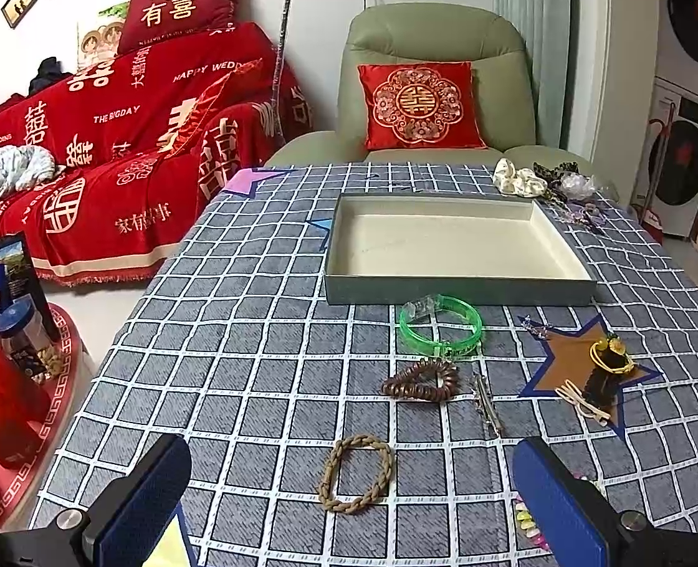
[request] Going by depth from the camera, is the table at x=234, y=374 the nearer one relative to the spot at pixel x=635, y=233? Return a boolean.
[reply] true
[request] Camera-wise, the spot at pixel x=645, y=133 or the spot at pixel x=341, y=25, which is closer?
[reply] the spot at pixel x=645, y=133
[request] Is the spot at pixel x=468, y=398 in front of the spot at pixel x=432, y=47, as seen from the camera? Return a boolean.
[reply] true
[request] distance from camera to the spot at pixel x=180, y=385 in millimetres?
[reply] 305 mm
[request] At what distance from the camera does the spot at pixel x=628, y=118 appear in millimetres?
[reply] 1106 mm
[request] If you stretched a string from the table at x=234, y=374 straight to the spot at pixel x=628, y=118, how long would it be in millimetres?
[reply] 1607 mm
